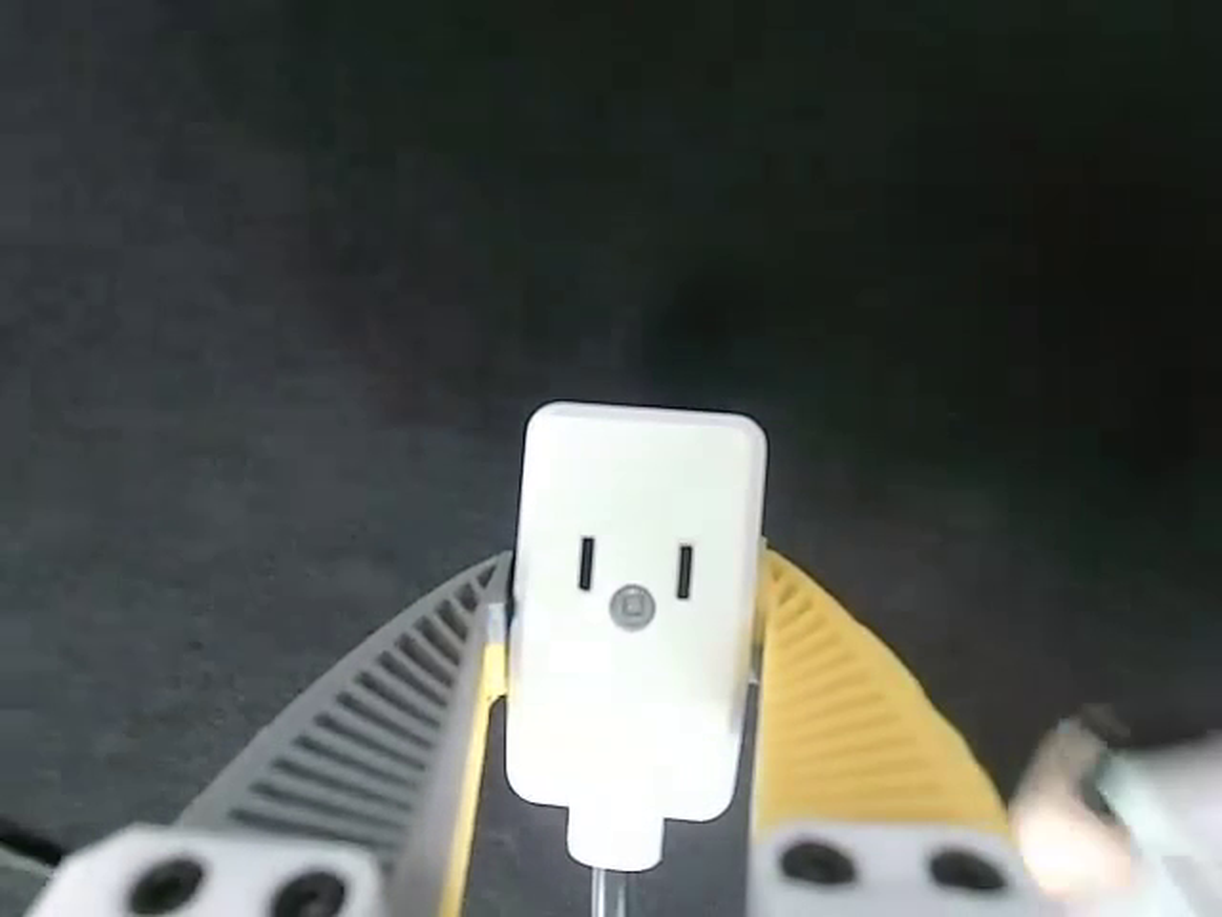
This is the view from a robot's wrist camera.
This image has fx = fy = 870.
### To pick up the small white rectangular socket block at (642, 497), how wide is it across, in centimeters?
3 cm

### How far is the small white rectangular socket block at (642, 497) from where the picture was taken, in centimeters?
12 cm

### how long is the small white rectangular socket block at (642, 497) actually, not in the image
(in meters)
0.06 m

